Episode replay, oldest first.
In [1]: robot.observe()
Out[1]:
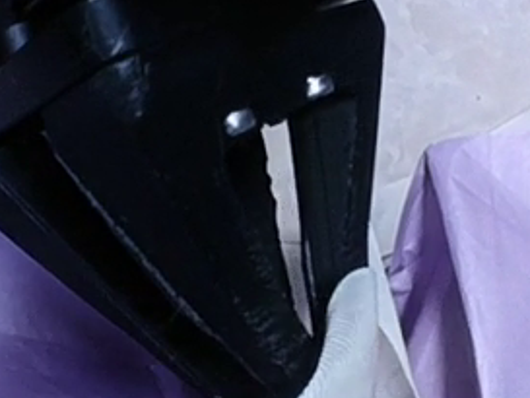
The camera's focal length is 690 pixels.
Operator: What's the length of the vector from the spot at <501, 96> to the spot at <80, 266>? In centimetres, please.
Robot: 20
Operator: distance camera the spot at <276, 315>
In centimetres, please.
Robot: 11
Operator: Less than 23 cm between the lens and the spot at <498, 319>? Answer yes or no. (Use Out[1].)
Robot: yes
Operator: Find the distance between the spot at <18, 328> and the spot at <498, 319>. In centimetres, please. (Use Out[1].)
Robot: 12
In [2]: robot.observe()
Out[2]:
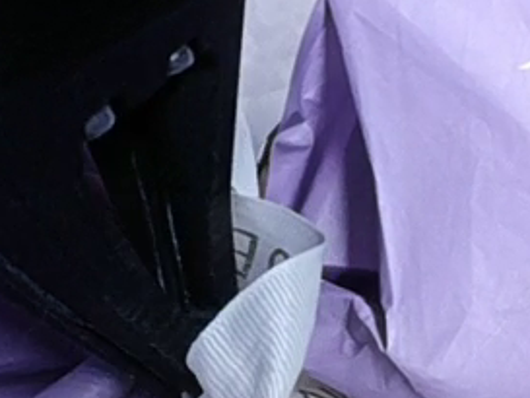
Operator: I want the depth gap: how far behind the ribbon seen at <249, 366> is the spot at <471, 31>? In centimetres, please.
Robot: 3
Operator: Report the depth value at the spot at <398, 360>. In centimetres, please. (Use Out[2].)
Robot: 11
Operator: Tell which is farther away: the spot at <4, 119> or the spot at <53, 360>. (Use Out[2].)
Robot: spot at <53, 360>
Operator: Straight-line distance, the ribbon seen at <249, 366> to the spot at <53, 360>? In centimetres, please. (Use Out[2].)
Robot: 6
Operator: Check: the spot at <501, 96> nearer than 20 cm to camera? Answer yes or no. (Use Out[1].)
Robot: no
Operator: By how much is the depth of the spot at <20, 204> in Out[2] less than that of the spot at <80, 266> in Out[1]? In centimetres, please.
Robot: 3
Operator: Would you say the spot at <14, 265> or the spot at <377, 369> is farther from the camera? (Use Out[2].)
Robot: spot at <377, 369>
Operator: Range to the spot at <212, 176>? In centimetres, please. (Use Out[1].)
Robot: 10
